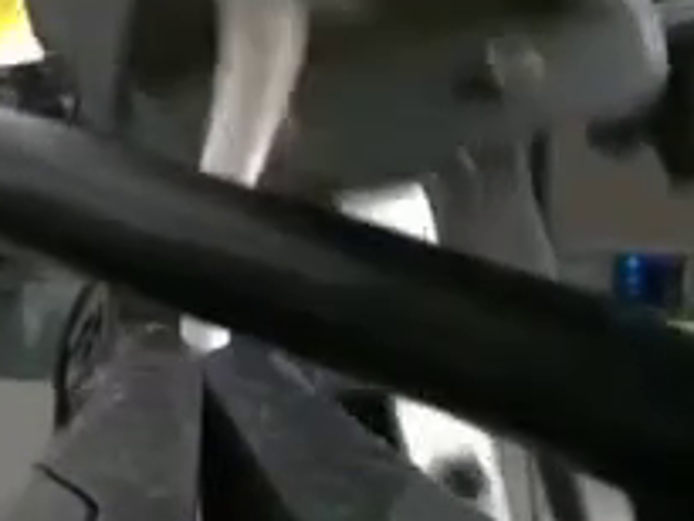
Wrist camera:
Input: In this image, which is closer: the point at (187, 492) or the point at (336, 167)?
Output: the point at (187, 492)
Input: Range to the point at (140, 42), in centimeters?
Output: around 10.3 centimeters
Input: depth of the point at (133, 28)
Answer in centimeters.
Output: around 10.2 centimeters
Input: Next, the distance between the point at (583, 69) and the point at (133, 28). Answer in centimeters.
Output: around 4.6 centimeters
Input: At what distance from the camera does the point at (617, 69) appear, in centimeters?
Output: around 12.0 centimeters
